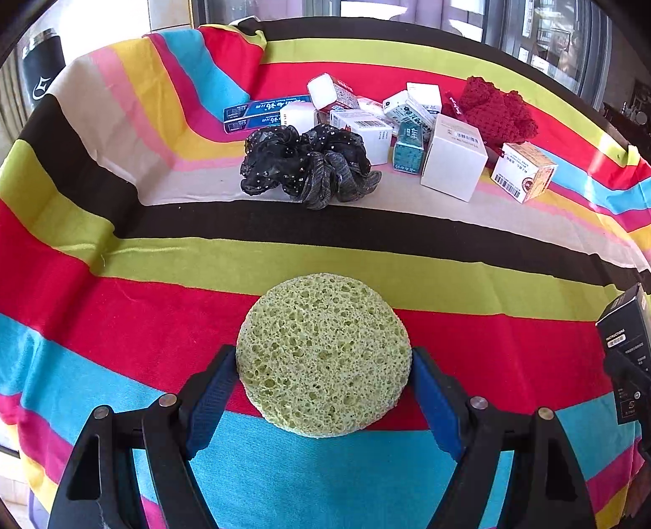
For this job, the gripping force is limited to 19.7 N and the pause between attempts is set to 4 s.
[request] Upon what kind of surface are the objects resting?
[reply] The objects are resting on a cloth with multicoloured stripes.
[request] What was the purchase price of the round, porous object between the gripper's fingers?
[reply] The photograph does not show its purchase price, so I cannot tell.
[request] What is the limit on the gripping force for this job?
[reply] The gripping force is limited to 19.7 N.
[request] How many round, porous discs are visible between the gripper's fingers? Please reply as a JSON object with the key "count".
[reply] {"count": 1}
[request] Depth of the striped cloth at (117, 326) from the viewer, in centimeters? Reply in plain English.
[reply] Along the camera's viewing axis, the striped cloth at (117, 326) is 11.8 centimetres out.
[request] What is the distance between the camera and the white box at (453, 162), in centimeters? Reply in plain English.
[reply] As far as I can tell, the white box at (453, 162) is 19.1 centimetres from the camera.
